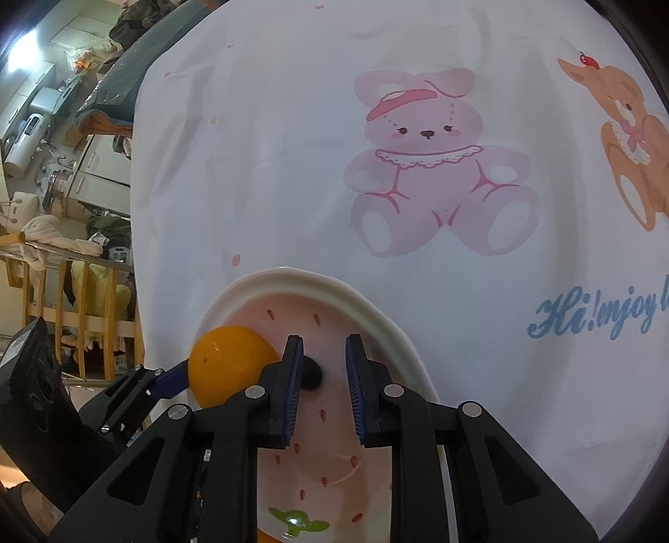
I'd like the distance from the camera to the spot at x=479, y=169. Give it in cm. Answer in JSON.
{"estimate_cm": 10.9}

Find the distance between the spot at x=429, y=181 and the camera. Give it in cm. Answer in JSON.
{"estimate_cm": 12.4}

For my depth test, please say which of the spot at x=282, y=159 and the spot at x=412, y=349 is the farther object. Answer in JSON.
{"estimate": "spot at x=282, y=159"}

depth check: the spot at x=526, y=216 vs the spot at x=123, y=326, which is farther
Answer in JSON.
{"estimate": "spot at x=123, y=326"}

Give me the range from the camera to the spot at x=542, y=301. Give it in cm. Answer in JSON.
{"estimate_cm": 8.3}

